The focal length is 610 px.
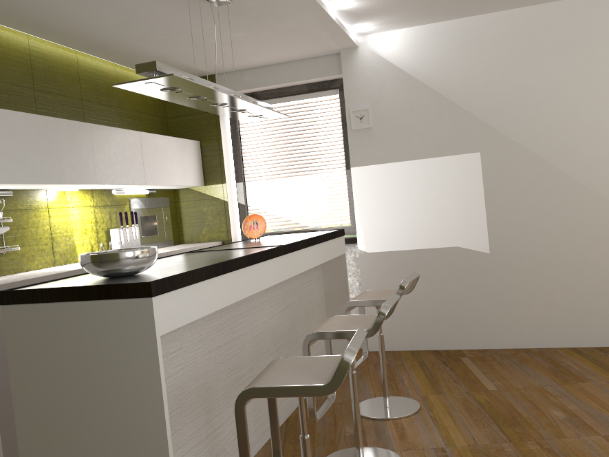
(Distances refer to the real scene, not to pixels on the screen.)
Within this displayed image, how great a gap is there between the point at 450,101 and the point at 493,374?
87.8 inches

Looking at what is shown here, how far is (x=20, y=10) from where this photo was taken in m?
3.66

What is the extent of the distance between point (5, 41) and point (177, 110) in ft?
6.77

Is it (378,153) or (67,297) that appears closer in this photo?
(67,297)

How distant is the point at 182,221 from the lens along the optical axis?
6016 millimetres

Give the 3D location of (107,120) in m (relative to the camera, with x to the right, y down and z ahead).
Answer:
(-1.62, -0.89, 5.04)

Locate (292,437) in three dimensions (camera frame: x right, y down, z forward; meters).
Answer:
(-0.07, 1.23, 3.56)

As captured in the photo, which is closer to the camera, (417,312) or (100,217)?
(100,217)

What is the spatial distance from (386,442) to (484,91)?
3014mm

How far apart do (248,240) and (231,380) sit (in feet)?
5.14

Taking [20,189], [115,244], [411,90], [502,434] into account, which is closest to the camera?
[502,434]

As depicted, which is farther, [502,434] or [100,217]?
[100,217]

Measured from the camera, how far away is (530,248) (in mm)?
4997

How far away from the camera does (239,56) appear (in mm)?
5219

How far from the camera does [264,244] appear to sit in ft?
12.5

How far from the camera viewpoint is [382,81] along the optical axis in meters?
5.26

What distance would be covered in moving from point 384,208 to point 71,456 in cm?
360

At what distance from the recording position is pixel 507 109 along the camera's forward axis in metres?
4.98

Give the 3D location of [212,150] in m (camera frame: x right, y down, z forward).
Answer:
(-0.88, -0.75, 5.87)

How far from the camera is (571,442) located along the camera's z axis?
314 cm

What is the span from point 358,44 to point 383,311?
125 inches

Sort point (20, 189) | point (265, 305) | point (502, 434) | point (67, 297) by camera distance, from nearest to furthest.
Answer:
point (67, 297) → point (502, 434) → point (265, 305) → point (20, 189)

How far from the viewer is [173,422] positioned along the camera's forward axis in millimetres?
2558
